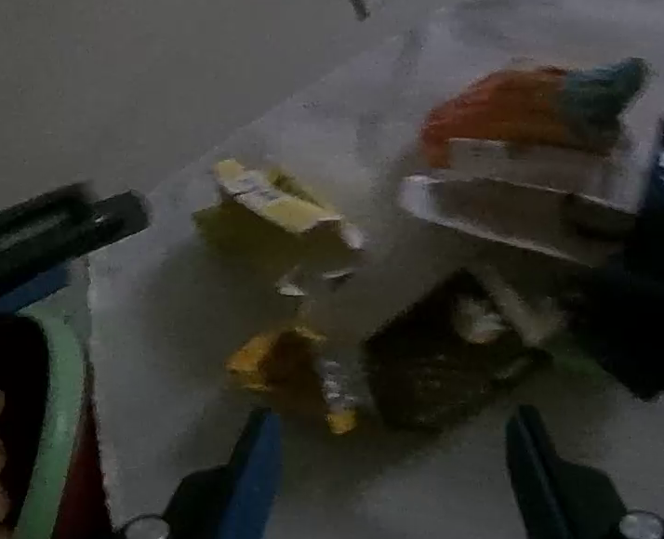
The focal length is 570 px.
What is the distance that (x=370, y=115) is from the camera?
1.254 ft

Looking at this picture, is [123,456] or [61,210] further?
[123,456]

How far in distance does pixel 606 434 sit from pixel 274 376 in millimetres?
151

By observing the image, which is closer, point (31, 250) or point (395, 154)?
point (31, 250)

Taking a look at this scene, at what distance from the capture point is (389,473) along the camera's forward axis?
0.797 feet

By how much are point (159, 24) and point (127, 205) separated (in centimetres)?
41.9

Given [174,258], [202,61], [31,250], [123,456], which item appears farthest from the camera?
[202,61]

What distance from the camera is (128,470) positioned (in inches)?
11.99

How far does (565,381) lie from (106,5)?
54.4 centimetres

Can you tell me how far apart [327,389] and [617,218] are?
15.1cm

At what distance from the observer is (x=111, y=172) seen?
23.48 inches

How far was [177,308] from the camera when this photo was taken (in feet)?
1.18

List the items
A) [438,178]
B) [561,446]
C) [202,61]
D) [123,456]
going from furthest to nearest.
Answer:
1. [202,61]
2. [123,456]
3. [438,178]
4. [561,446]

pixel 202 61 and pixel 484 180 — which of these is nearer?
pixel 484 180

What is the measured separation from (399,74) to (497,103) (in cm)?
12.7

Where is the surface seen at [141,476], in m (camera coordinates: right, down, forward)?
(-0.110, 0.116, 0.299)

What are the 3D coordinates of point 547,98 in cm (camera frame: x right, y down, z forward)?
(10.3, -8.4, 25.6)

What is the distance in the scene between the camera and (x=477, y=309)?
24.2 cm

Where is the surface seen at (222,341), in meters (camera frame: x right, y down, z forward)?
(-0.064, 0.041, 0.328)

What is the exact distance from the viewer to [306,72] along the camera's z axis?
0.72m

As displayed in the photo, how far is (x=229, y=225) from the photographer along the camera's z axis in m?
0.34

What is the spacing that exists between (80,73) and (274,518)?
0.48 m

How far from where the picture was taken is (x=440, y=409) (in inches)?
9.02
